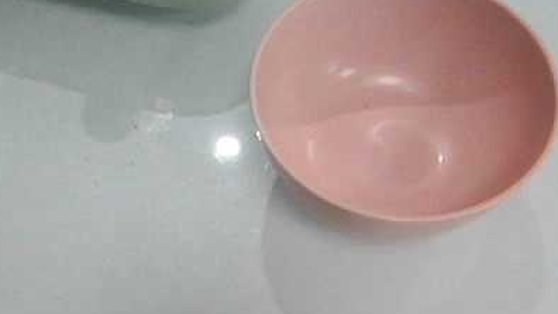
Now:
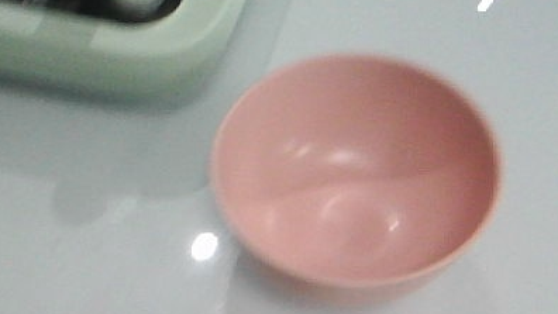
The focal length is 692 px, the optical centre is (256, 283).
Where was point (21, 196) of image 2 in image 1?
[52, 107]
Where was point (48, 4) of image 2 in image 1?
out of view
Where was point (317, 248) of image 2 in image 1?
[356, 174]
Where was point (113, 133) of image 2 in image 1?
[146, 42]
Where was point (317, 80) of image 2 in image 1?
out of view
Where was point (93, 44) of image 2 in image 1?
out of view
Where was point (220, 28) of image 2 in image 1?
out of view
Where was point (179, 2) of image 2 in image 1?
out of view
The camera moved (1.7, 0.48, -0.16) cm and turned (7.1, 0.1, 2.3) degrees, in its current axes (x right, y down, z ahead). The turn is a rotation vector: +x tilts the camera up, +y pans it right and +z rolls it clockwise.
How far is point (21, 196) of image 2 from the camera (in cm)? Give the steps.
In image 1: (52, 107)
Lens distortion: small
Without the rotation = (52, 107) rotated by (-7.1, -0.1, -2.3) degrees = (50, 204)
Parallax in x = 50 - 21 = 29 px
Pixels from centre = 50 - 256 = -206 px
Depth = (focal length × move right - pixels from centre × move ahead) / parallax = (692 × 1.7 - (-206) × (-0.16)) / 29 = (1176.4 - 32.96) / 29 = 1143.44 / 29 = 39.4 cm
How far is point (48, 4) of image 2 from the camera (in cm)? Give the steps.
In image 1: out of view, so can't triangulate
Depth ≈ 37.5 cm
